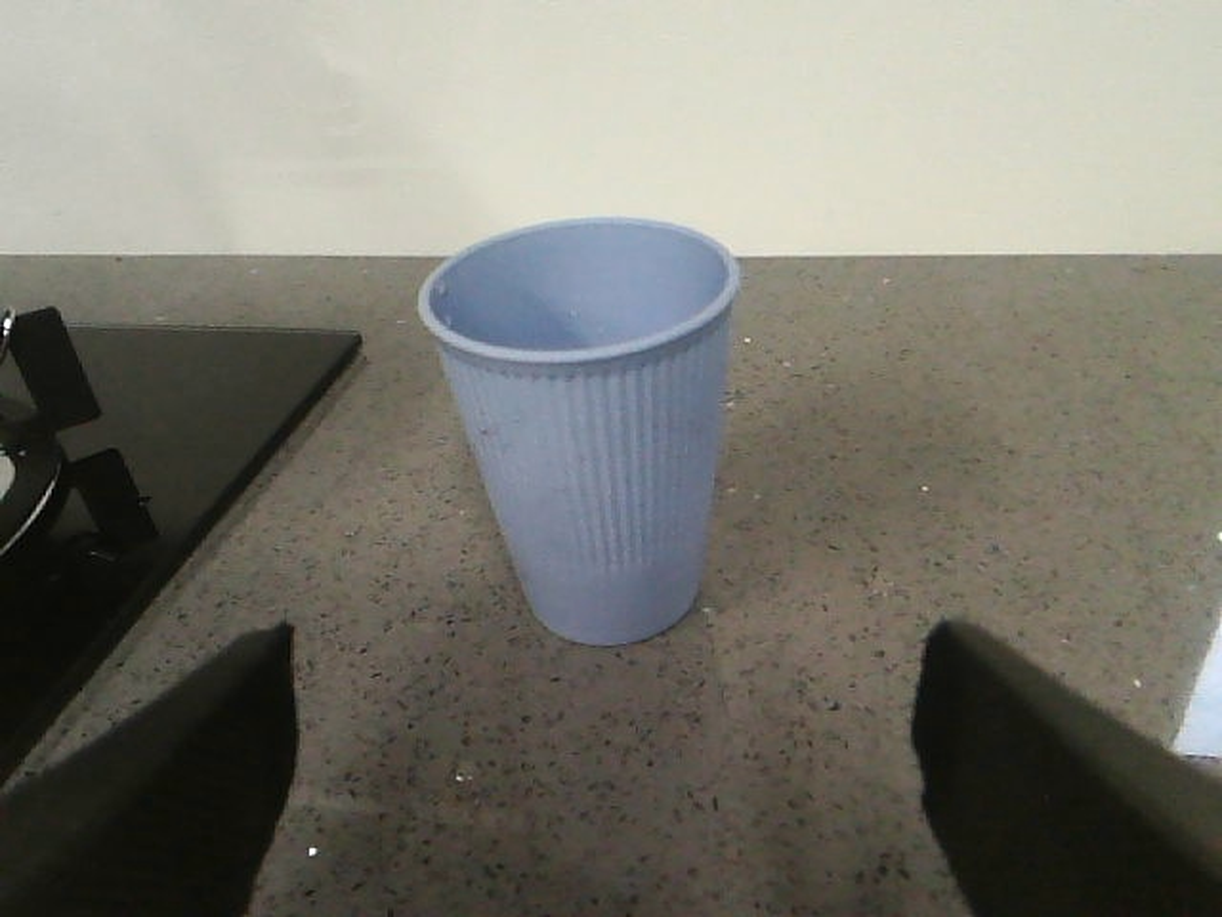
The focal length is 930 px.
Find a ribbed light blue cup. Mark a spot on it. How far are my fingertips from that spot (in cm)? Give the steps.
Where the fingertips would meet: at (623, 692), depth ≈ 11.7 cm
Ribbed light blue cup: at (583, 329), depth ≈ 27.4 cm
Ahead = object depth − fingertip depth = 27.4 − 11.7 = 15.7 cm
Right of the fingertips ≈ -1.1 cm
Down from the fingertips ≈ -6.4 cm
Total distance = √(ahead² + right² + down²) = √(15.7² + (-1.1)² + (-6.4)²) = 17.0 cm
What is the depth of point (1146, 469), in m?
0.326
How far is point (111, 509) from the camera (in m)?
0.344
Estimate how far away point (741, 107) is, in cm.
45.3
